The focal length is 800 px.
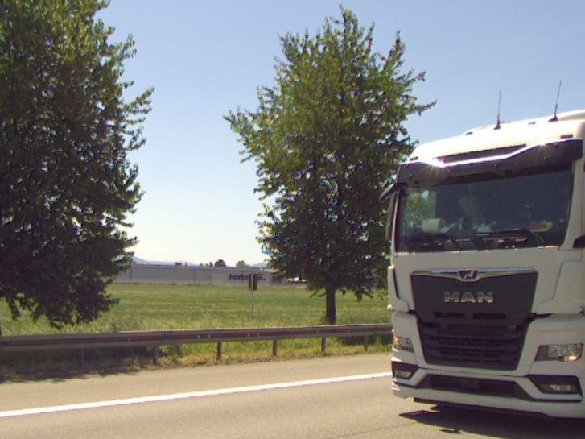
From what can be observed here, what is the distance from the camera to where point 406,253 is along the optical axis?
10.8m

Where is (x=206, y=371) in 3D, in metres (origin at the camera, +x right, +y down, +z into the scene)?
(-1.62, 2.75, 14.93)

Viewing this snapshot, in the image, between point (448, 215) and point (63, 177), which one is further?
point (63, 177)

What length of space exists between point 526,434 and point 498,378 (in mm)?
1226

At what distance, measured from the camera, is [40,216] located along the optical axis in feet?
62.6

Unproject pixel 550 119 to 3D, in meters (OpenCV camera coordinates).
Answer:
(2.91, -1.08, 10.13)

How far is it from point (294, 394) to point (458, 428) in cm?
311

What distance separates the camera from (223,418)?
934 cm

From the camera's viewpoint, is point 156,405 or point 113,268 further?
point 113,268

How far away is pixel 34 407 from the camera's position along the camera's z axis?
398 inches

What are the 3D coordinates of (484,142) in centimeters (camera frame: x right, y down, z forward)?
(228, -88, 1048)

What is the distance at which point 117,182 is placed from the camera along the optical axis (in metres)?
21.1

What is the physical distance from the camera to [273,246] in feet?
104

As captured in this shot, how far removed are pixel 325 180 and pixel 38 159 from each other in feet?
43.1

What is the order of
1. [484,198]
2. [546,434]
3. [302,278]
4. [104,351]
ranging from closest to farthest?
[546,434]
[484,198]
[104,351]
[302,278]

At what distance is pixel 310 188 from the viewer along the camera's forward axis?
2992 centimetres

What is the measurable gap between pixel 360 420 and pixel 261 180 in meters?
21.9

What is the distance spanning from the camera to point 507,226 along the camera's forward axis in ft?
32.8

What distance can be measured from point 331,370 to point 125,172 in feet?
29.4

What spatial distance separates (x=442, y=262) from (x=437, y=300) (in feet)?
1.46

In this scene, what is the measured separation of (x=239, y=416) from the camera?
9.54 m

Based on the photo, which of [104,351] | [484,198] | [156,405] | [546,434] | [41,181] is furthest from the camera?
[41,181]

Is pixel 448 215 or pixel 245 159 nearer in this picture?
pixel 448 215
